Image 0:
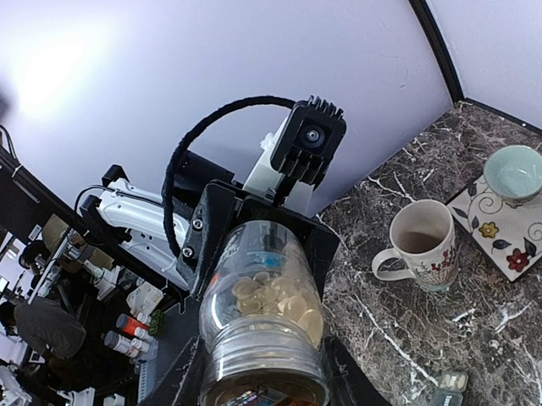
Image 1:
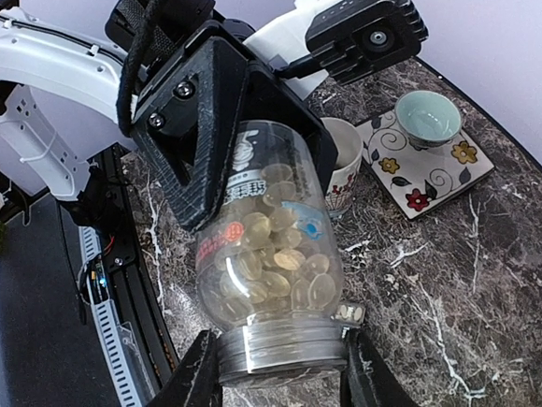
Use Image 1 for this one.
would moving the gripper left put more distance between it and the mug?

Yes

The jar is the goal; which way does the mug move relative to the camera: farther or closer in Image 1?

Closer

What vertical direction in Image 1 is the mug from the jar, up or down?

Up

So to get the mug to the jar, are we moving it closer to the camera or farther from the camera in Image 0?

Closer

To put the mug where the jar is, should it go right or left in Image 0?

Left

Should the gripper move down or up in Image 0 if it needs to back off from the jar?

Down

